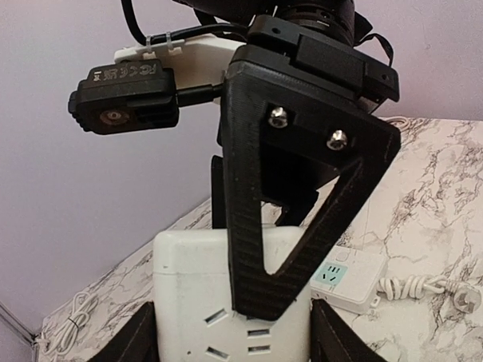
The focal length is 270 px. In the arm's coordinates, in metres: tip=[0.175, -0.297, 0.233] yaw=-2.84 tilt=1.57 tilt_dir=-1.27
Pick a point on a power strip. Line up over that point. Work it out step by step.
Power strip: pixel (345, 281)
Spot straight below the gripper: (235, 315)
Offset right in the picture ≈ 0.061 m
Offset up in the picture ≈ 0.153 m
Picture right, in the arm's axes = (cos(yaw), sin(yaw)) = (cos(-2.84), sin(-2.84)) = (-0.955, -0.297)
Picture up, in the arm's axes = (-sin(yaw), cos(yaw)) = (0.297, -0.955)
Move = offset right × picture right + offset up × picture up = 0.061 × (-0.955, -0.297) + 0.153 × (0.297, -0.955) = (-0.013, -0.164) m
New position = tip + move = (0.175, -0.297) + (-0.013, -0.164) = (0.162, -0.461) m
Distance to move = √((-0.013)² + (-0.164)²) = 0.165 m
Lined up already (within 0.02 m)? 0.165 ≥ 0.02, so no
